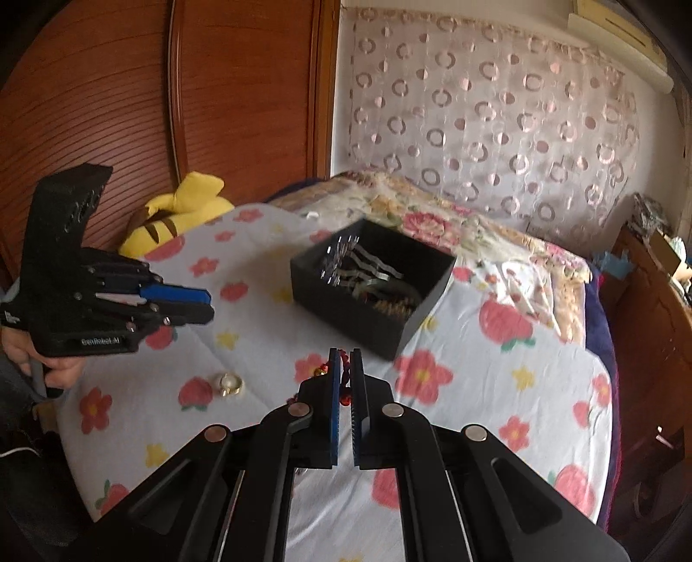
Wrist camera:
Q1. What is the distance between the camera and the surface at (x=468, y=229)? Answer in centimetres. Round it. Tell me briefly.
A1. Estimated at 104 cm.

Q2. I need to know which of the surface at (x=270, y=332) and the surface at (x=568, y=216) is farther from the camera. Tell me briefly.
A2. Looks like the surface at (x=568, y=216).

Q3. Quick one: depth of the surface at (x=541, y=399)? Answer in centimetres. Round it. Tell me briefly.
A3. 20 cm or so.

